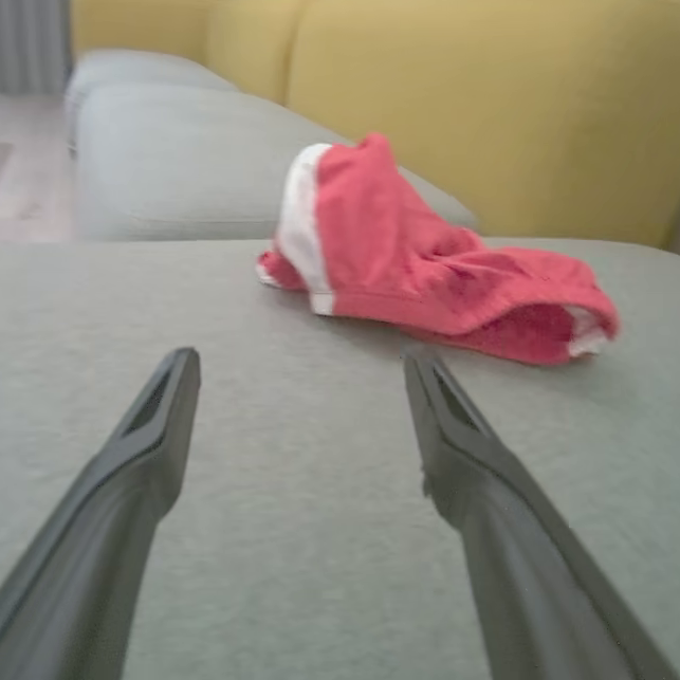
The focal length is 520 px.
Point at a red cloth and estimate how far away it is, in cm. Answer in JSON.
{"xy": [385, 265], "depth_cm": 28.4}
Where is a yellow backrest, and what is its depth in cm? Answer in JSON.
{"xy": [539, 86], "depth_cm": 74.3}
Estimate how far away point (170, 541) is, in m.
0.185
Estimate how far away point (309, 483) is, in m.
0.215
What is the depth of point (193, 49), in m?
2.596
